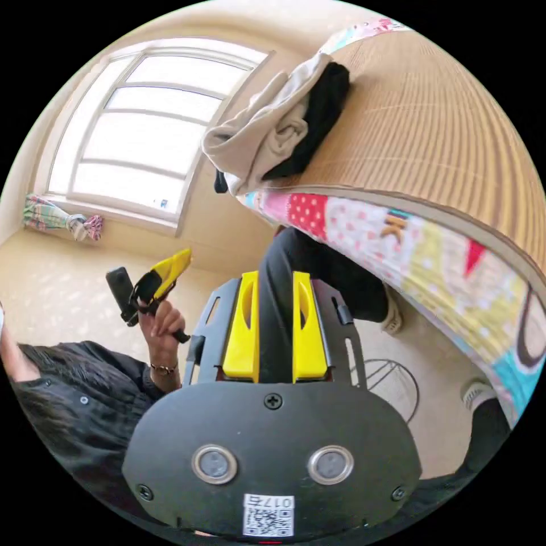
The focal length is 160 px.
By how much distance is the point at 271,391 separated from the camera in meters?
0.046

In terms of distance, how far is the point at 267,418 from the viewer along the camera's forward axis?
0.039 metres

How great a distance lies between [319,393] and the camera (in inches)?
1.77

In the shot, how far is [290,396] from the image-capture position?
0.045 metres

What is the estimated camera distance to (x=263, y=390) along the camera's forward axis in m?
0.047

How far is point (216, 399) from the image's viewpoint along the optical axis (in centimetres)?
4.3

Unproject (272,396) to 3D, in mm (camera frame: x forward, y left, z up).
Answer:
(46, 0, -40)

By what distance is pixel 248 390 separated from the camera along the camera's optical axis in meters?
0.046

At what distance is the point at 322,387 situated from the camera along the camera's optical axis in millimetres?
47

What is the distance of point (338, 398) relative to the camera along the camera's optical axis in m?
0.043
